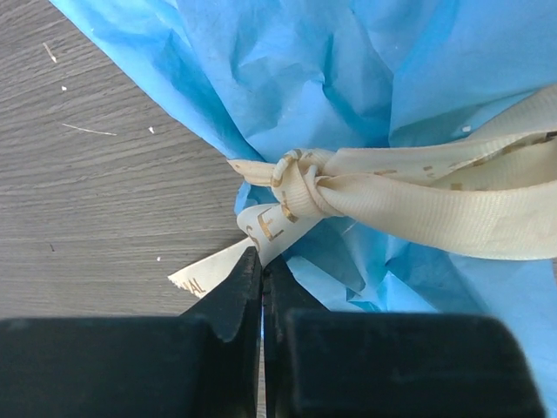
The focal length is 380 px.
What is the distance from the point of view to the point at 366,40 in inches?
4.62

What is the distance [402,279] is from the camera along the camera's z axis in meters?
0.132

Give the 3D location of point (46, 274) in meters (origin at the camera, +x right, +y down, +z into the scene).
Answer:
(-0.161, 0.046, 0.254)

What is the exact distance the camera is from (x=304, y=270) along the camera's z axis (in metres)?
0.135

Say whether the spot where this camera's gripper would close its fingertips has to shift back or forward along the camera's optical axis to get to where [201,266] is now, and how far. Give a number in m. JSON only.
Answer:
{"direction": "forward", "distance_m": 0.047}

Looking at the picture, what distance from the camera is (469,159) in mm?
87

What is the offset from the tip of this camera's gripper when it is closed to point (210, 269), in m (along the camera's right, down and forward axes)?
(-0.028, 0.013, 0.045)

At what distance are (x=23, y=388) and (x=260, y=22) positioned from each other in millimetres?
107

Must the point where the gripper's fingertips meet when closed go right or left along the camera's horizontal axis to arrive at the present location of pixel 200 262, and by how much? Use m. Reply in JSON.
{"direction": "left", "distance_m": 0.034}

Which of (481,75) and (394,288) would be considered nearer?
(481,75)

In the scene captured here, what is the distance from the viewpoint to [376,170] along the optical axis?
0.093m

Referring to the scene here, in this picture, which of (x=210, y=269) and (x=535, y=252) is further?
(x=210, y=269)

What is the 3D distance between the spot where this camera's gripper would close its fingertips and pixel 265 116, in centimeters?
5.6

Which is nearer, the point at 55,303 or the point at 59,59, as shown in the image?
the point at 59,59

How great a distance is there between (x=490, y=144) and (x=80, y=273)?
0.241 metres

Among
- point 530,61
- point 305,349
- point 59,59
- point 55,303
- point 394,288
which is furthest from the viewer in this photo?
point 55,303

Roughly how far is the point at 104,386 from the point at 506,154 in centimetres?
9.3

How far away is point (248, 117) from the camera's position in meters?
0.120

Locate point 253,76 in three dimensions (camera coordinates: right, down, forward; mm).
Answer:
(-8, -40, 114)

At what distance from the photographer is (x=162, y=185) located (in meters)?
0.189

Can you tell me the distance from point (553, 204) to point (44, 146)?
233 millimetres

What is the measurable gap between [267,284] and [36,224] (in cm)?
20.4

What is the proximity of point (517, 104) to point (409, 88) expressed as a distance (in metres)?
0.025

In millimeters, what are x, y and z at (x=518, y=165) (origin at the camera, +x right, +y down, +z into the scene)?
(55, -10, 87)

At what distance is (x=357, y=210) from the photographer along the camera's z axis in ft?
0.311

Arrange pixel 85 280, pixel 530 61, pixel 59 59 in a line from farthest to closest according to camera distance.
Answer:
1. pixel 85 280
2. pixel 59 59
3. pixel 530 61

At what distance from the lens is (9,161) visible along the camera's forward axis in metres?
0.225
